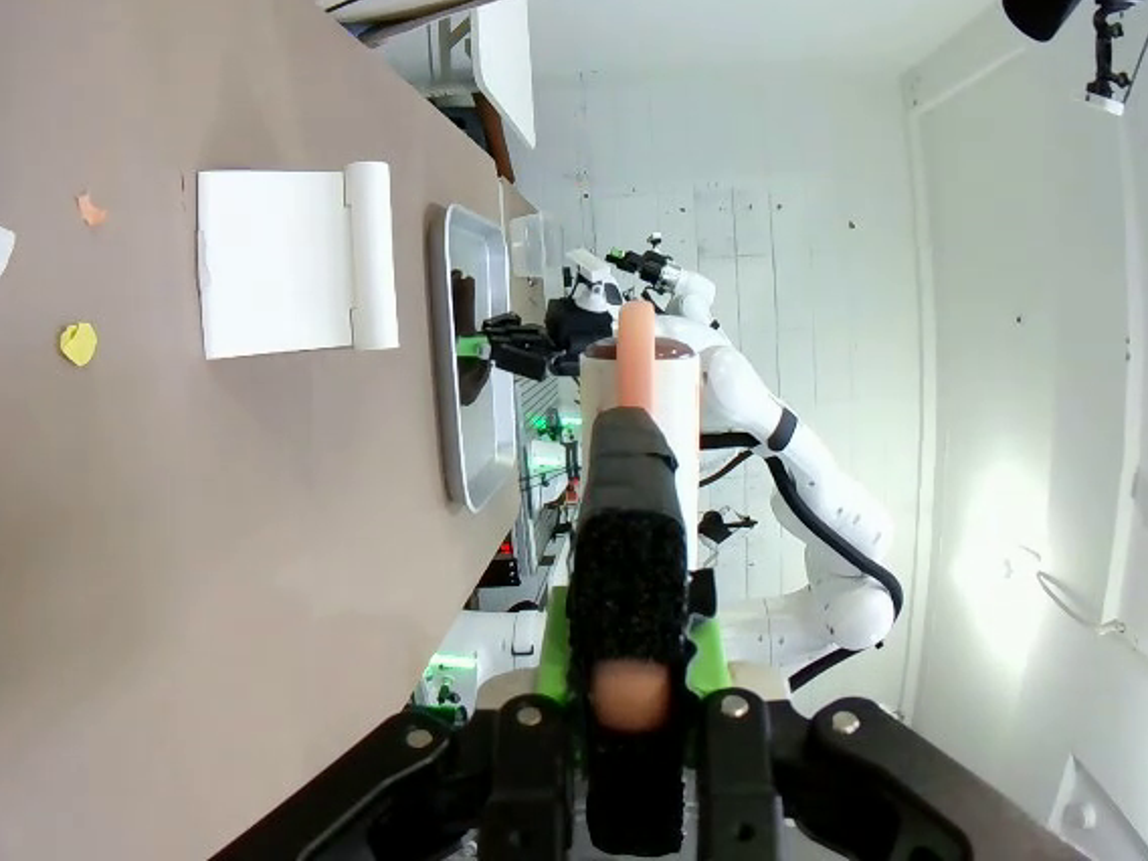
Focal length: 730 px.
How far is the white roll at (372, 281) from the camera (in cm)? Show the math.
Actual span ≈ 10.6 cm
Endpoints: (365, 162), (376, 347)
Apparent span = √((376 − 365)² + (347 − 162)²) = 185 px
Distance = focal length × actual span ÷ apparent span = 730 × 10.6 ÷ 185 = 41.8 cm
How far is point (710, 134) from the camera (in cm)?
378.1
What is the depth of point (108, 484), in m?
0.274
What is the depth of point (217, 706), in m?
0.333
